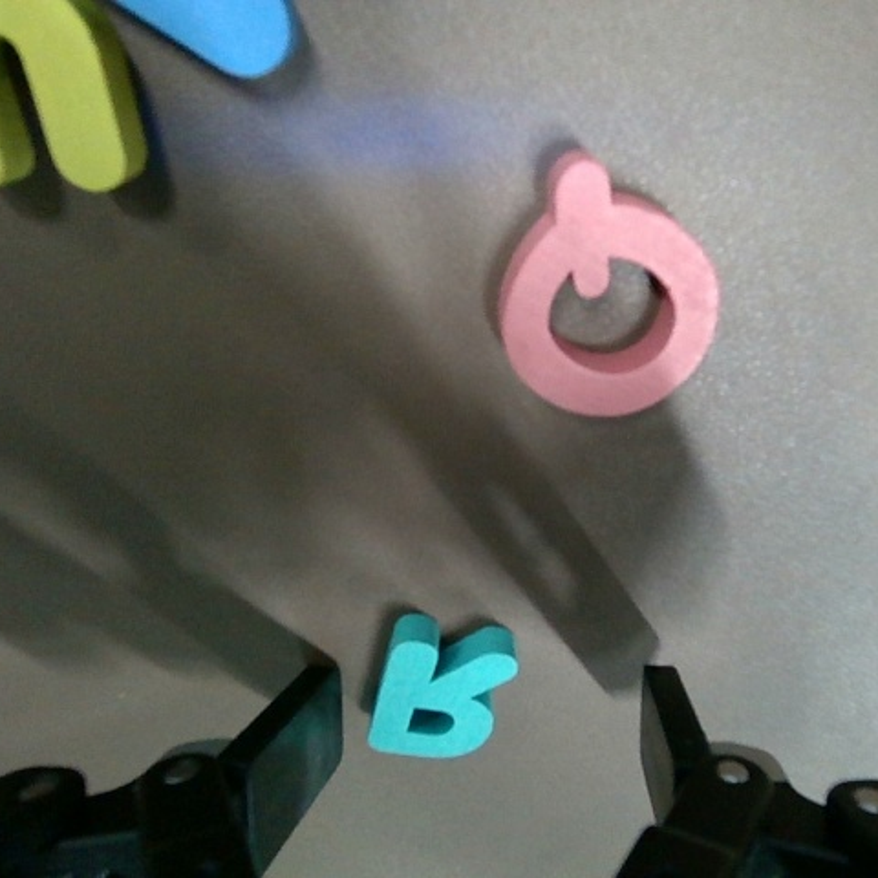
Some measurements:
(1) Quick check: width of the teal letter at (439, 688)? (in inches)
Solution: Somewhere near 0.9 inches.
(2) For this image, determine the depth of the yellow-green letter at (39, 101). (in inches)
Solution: It's about 3.3 inches away.
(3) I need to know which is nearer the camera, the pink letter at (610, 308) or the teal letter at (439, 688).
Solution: That would be the pink letter.
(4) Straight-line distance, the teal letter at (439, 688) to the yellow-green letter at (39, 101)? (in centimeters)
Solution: Around 11.4 centimeters.
